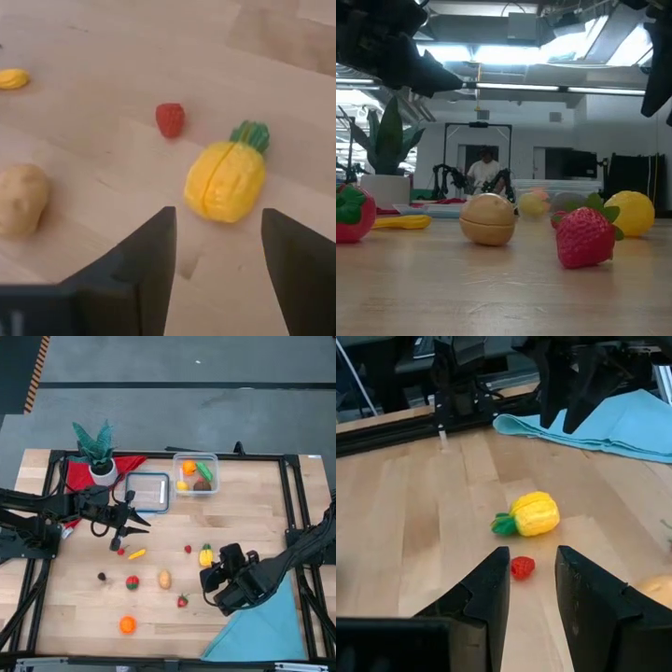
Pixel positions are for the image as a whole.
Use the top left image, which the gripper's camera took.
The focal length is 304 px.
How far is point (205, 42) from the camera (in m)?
0.27
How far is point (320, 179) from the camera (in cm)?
21.5
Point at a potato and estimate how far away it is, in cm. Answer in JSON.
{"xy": [16, 198], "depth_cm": 21.7}
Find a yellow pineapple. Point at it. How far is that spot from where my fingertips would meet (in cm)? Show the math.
Where the fingertips would meet: pixel (224, 218), depth ≈ 10.9 cm
Yellow pineapple: pixel (223, 179), depth ≈ 18.7 cm
Forward = object depth − fingertip depth = 18.7 − 10.9 = 7.8 cm
Right of the fingertips ≈ 0.7 cm
Down from the fingertips ≈ -1.1 cm
Total distance = √(forward² + right² + down²) = √(7.8² + 0.7² + (-1.1)²) = 7.9 cm
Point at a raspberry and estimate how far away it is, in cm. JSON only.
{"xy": [169, 118], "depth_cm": 23.5}
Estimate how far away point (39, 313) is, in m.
0.04
